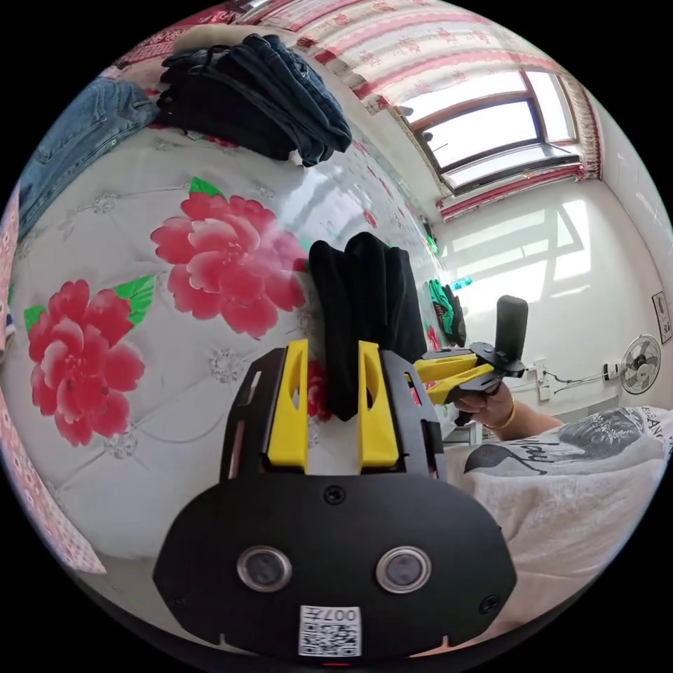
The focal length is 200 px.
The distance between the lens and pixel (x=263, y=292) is 22 centimetres.
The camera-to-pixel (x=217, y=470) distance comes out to 13 centimetres.
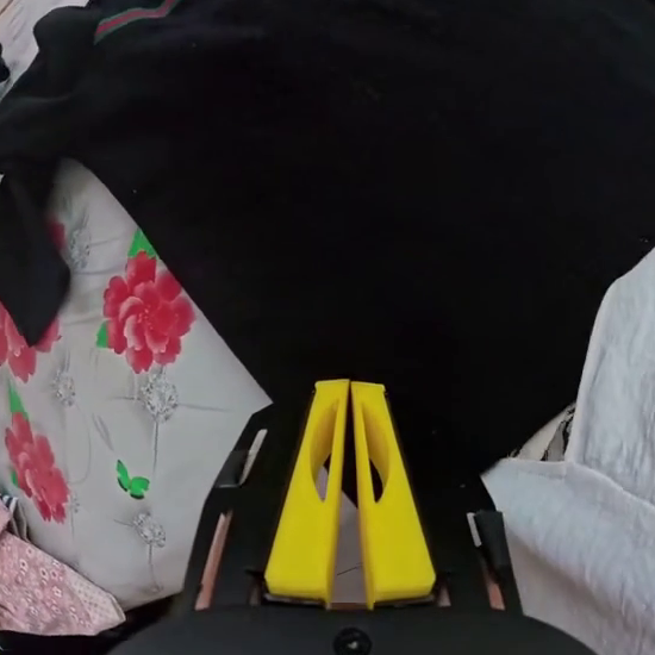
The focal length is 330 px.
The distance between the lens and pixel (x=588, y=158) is 14 centimetres.
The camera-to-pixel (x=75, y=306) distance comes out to 23 centimetres.
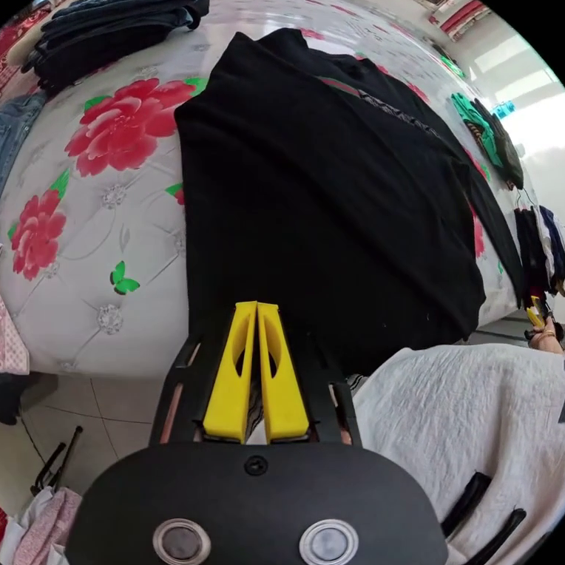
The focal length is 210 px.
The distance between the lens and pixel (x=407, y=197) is 26 centimetres.
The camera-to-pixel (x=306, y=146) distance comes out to 22 centimetres.
